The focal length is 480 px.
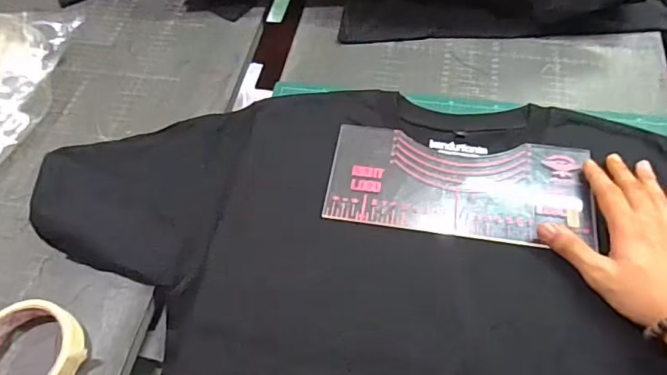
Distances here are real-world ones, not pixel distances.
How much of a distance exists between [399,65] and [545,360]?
363 mm

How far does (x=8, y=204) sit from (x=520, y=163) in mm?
551

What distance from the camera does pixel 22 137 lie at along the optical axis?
56.8 centimetres

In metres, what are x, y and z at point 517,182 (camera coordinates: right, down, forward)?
(0.185, -0.005, 0.483)

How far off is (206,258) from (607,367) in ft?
1.190

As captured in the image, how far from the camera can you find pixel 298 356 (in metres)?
0.411

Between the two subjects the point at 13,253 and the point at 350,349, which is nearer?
the point at 350,349

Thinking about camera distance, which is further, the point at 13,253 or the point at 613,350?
the point at 13,253

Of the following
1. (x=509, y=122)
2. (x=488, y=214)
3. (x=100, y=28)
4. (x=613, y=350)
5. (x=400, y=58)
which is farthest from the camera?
(x=100, y=28)

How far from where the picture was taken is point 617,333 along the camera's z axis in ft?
1.315

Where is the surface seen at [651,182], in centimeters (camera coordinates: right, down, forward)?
(30.3, -0.4, 45.8)

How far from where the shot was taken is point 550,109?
52.8 centimetres

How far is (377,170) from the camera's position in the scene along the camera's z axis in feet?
1.638

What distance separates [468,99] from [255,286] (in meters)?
0.317

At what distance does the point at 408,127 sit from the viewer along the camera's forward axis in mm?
527

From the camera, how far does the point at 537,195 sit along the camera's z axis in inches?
18.68

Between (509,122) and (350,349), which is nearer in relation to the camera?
(350,349)

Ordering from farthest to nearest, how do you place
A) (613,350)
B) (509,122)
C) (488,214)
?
1. (509,122)
2. (488,214)
3. (613,350)

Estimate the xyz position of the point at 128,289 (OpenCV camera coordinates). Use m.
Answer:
(-0.195, 0.097, 0.455)

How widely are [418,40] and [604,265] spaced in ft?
1.164

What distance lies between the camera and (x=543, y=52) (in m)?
0.588

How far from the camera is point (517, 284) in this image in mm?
423

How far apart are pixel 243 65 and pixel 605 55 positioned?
1.450 feet
